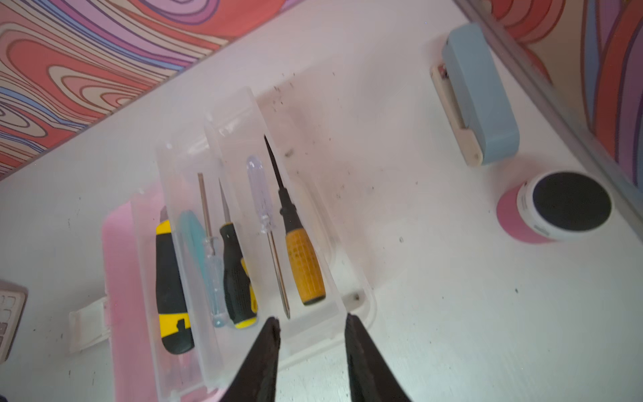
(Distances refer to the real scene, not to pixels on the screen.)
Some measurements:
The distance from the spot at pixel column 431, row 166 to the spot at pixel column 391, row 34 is 8.8 inches.
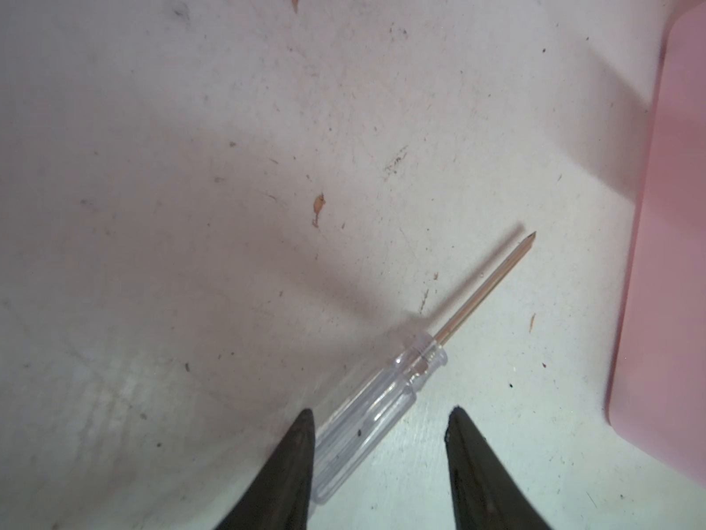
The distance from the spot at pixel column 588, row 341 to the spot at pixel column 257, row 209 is 7.6 inches.
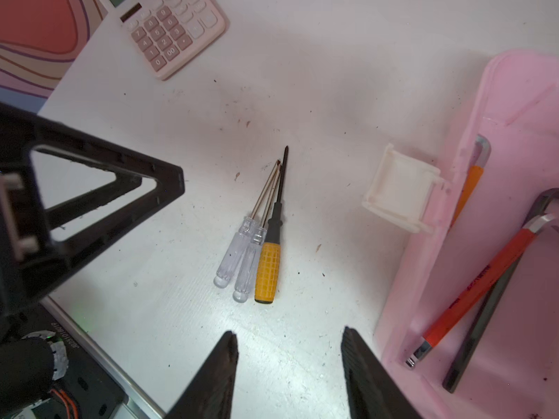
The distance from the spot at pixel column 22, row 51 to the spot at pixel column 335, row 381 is 23.5 inches.
